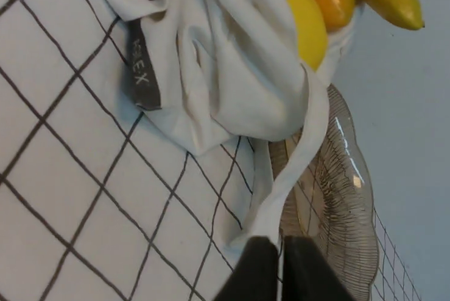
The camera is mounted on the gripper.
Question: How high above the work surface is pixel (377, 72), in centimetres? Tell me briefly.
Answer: Its height is 7.7 cm.

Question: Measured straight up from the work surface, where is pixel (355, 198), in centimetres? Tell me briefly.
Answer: It's 2.3 cm up.

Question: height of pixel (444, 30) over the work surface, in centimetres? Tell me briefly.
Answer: It's 16.1 cm up.

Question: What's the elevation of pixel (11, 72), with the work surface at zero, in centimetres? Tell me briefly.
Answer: It's 0.0 cm up.

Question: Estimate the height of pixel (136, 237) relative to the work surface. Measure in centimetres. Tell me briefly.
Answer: Its height is 0.0 cm.

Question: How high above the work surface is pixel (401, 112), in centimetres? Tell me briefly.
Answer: It's 8.7 cm up.

